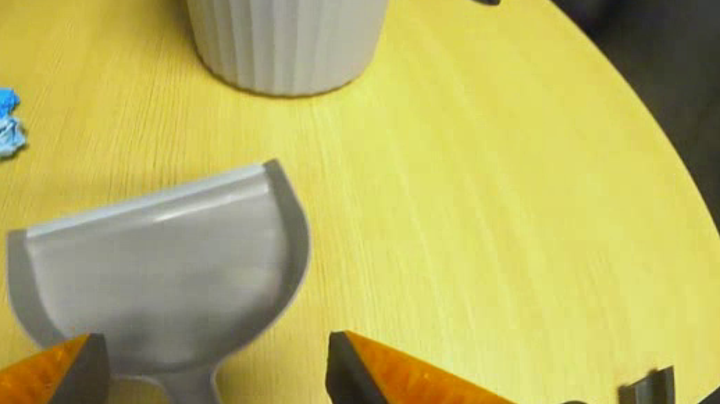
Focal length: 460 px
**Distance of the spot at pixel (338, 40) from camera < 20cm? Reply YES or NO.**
NO

